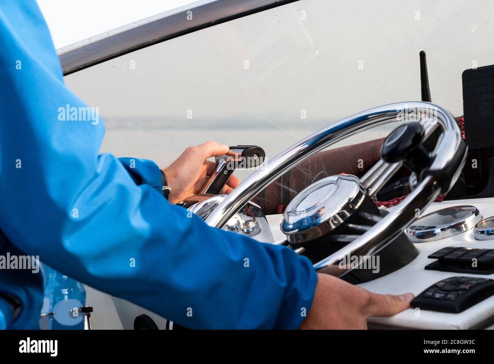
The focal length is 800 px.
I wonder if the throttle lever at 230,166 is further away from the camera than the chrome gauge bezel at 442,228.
yep
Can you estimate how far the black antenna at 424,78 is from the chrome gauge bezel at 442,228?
47.6 cm
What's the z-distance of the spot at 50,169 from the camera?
83.5 cm
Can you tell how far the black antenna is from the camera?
152.5 cm
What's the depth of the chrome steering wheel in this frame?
95.5 cm
